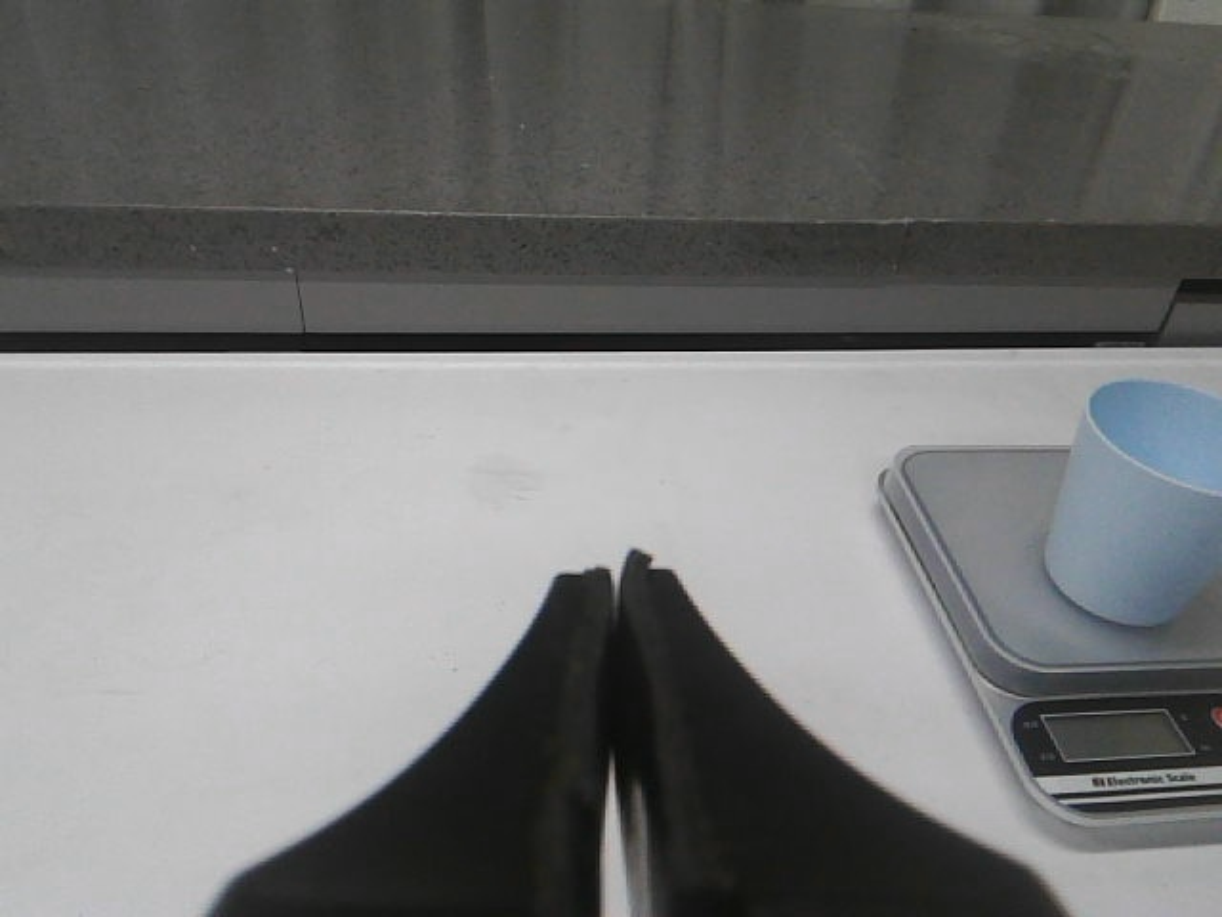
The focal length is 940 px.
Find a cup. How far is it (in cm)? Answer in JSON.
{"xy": [1135, 535], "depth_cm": 36.2}
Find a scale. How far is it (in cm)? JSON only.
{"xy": [1104, 711], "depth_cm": 37.7}
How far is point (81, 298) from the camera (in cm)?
52.8
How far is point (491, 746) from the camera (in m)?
0.075
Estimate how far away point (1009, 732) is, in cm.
36.9
